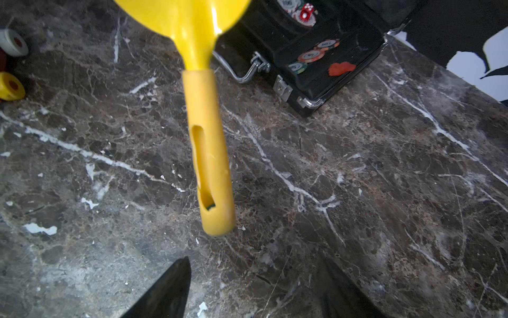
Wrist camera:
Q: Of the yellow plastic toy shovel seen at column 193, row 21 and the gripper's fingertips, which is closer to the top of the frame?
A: the yellow plastic toy shovel seen at column 193, row 21
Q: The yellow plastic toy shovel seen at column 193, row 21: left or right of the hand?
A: left
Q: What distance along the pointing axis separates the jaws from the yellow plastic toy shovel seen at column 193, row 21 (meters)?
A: 0.039 meters
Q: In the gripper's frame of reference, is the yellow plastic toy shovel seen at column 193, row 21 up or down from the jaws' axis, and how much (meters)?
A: up 0.106 meters
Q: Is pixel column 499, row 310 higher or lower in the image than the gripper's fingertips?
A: lower
